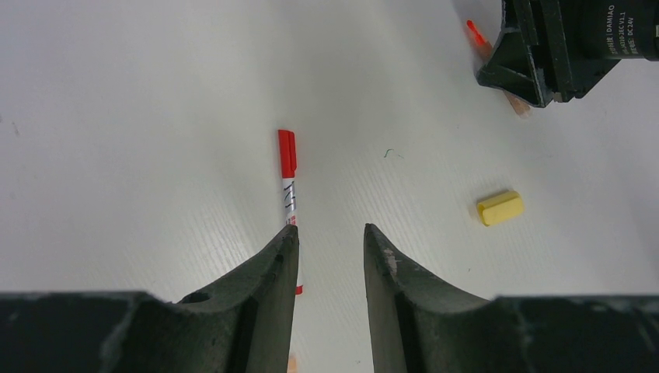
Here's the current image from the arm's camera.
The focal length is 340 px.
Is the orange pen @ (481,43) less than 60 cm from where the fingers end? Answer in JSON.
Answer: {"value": true}
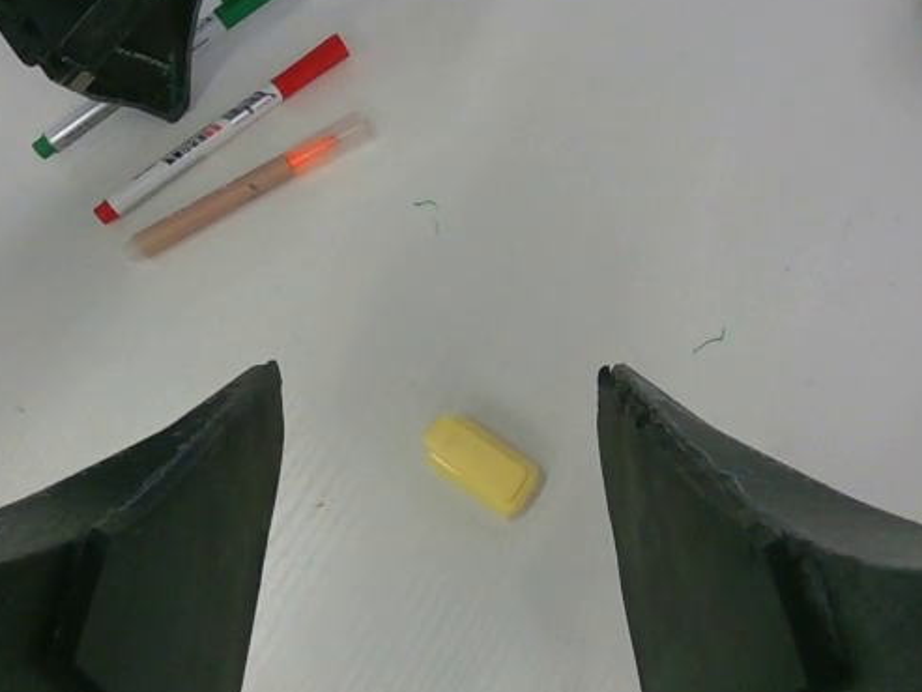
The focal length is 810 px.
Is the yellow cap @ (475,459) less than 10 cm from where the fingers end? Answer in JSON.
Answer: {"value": false}
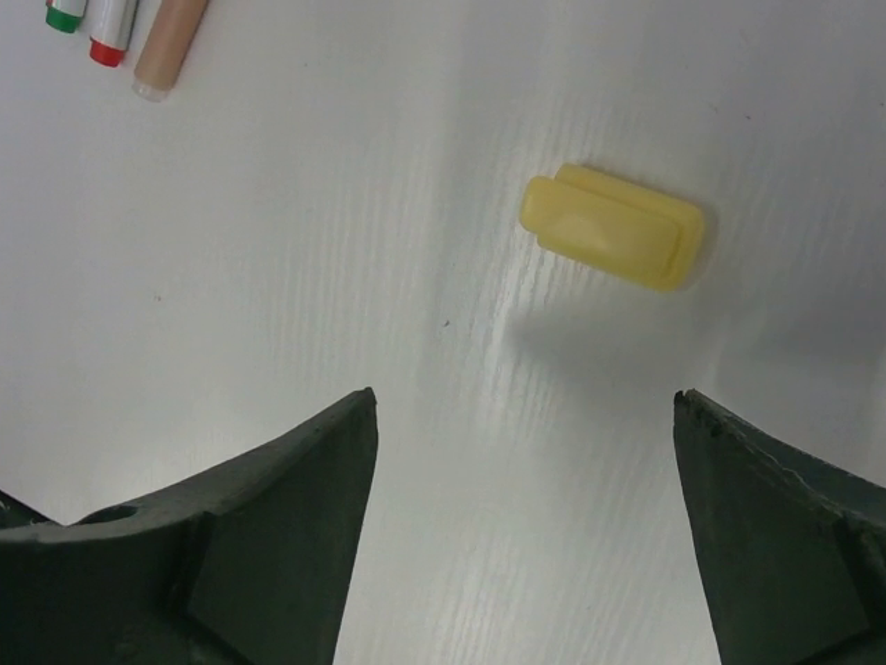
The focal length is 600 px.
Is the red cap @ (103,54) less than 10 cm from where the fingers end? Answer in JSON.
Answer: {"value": false}
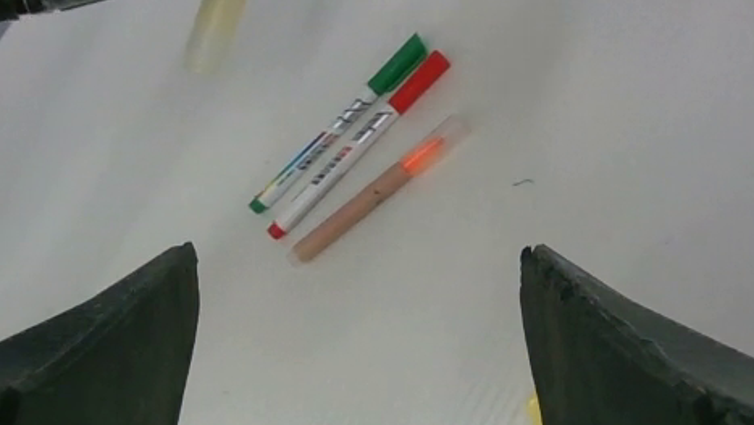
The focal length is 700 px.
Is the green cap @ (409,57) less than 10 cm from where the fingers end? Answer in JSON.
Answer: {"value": false}
